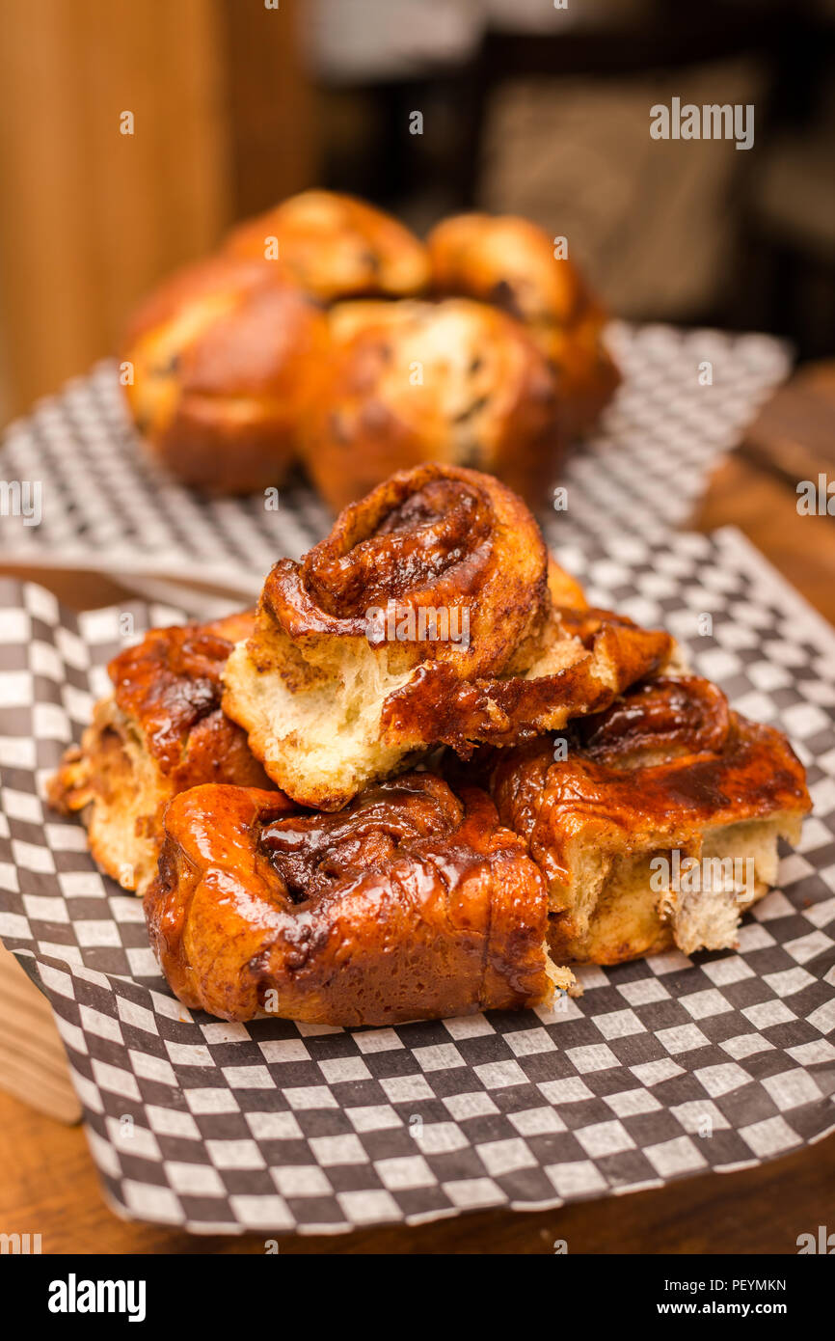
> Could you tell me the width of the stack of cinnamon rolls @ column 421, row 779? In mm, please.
Roughly 179 mm.
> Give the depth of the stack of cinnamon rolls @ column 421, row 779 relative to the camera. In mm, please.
It's about 473 mm away.
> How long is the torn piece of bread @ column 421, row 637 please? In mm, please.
About 106 mm.
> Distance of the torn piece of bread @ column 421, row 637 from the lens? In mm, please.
The camera is 455 mm from the torn piece of bread @ column 421, row 637.
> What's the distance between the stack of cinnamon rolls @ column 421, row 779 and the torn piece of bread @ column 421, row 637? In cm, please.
~3.8 cm
